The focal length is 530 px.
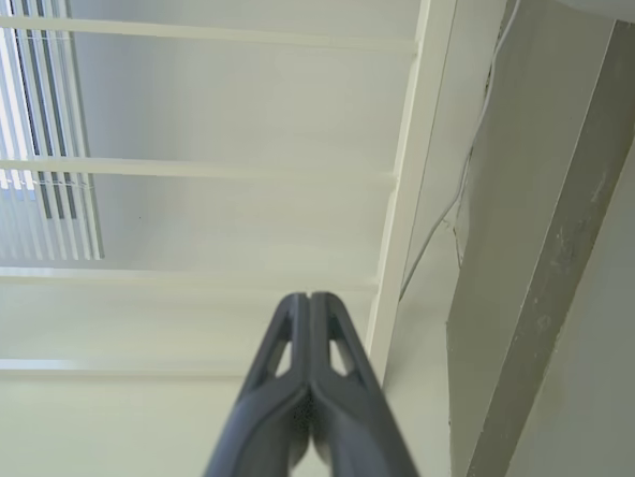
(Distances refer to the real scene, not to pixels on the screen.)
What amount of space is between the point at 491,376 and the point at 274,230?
0.487 meters

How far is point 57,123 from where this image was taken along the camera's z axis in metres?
0.822

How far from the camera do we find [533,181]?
30.63 inches

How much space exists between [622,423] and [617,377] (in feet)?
0.190

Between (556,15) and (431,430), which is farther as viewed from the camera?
(431,430)

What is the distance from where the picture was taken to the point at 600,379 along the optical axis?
0.712 meters

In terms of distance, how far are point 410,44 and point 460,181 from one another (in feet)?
1.228

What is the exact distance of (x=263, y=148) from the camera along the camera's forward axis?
1004 millimetres

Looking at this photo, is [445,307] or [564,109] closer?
[564,109]

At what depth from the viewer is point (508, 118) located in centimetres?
86.1

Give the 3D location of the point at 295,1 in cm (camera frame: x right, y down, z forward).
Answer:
(-3.4, -38.3, 86.9)

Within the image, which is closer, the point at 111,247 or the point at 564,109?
the point at 564,109

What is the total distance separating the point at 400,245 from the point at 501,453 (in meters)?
0.417

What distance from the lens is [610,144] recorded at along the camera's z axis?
0.679m

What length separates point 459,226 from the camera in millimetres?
1064

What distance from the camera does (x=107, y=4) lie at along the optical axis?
0.832 m

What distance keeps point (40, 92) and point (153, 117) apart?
0.659 feet

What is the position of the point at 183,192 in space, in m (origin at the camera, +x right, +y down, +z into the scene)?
(-0.255, -0.088, 1.013)

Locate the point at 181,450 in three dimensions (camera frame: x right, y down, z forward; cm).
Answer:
(-24.9, 39.3, 94.6)

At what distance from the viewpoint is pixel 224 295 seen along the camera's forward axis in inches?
41.12

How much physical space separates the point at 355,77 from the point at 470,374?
1.884 ft
